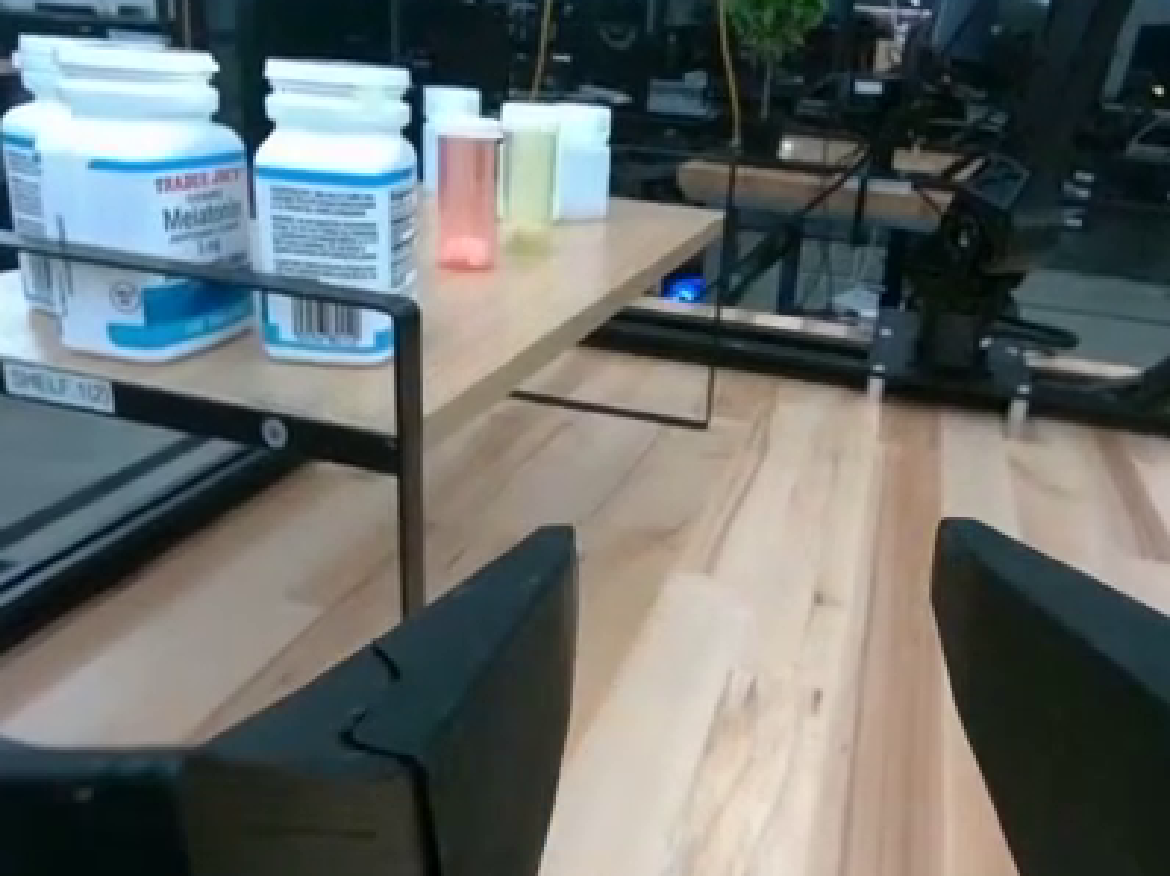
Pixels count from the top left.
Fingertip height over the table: 193 mm
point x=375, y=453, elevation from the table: 145 mm
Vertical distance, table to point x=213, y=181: 200 mm
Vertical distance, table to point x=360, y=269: 180 mm
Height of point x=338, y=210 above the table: 196 mm
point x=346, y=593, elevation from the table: 0 mm
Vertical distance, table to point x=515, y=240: 151 mm
